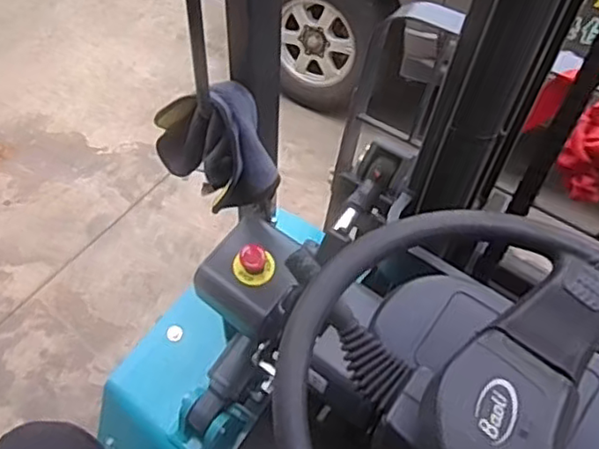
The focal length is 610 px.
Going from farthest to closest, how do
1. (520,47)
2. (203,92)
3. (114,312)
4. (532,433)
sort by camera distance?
(114,312), (520,47), (203,92), (532,433)

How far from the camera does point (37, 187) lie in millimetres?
2228

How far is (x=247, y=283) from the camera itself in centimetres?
89.9

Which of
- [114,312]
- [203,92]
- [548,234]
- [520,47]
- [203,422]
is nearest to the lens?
[548,234]

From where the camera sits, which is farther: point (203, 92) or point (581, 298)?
point (203, 92)

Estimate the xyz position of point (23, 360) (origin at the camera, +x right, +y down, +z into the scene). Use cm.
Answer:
(-83.3, 41.1, 179.6)

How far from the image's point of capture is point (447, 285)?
27.86 inches

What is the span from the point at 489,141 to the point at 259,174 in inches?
14.86

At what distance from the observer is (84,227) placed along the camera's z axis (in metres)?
2.172

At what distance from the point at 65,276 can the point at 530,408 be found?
183.0 centimetres

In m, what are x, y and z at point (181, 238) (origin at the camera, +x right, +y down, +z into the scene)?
(-0.428, 0.046, 2.170)

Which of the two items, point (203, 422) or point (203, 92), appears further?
point (203, 422)

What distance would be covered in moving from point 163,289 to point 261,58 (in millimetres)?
1451

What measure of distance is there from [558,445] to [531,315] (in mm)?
82

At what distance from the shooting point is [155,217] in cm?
222.9

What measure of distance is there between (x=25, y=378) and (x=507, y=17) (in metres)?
1.609

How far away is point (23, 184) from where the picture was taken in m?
2.219

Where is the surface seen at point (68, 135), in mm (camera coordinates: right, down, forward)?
(-975, -371, 2426)

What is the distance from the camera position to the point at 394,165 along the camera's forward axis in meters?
1.170

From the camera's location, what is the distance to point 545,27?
80.0cm

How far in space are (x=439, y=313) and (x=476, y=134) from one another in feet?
1.097

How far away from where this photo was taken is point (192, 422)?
106.9cm

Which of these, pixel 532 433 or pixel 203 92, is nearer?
pixel 532 433
